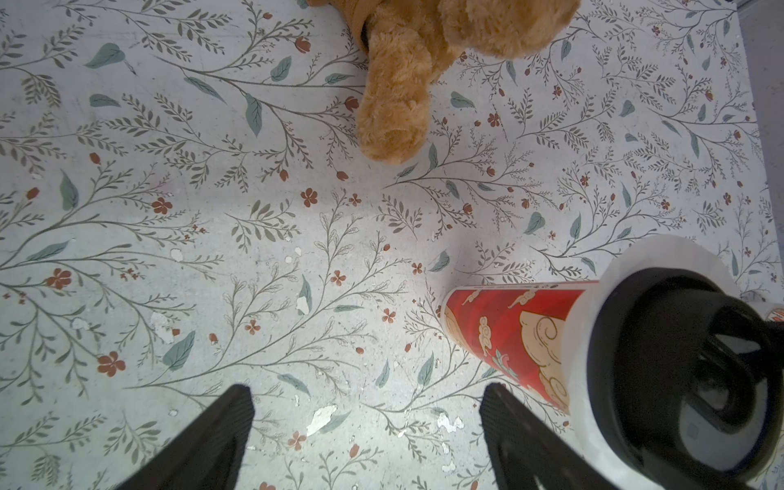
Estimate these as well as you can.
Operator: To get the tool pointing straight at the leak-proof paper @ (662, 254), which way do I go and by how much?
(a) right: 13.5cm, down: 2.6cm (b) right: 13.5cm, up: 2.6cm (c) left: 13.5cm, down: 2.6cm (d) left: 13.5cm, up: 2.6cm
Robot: (b)
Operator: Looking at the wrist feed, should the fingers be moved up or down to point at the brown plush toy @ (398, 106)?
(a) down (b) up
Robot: (b)
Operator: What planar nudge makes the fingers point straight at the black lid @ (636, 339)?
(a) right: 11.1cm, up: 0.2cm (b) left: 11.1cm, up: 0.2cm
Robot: (a)
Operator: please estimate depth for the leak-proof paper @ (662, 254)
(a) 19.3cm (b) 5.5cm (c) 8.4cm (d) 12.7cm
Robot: (d)
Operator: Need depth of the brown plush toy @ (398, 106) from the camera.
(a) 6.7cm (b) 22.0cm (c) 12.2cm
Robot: (b)
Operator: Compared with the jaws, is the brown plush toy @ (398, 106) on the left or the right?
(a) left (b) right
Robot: (b)
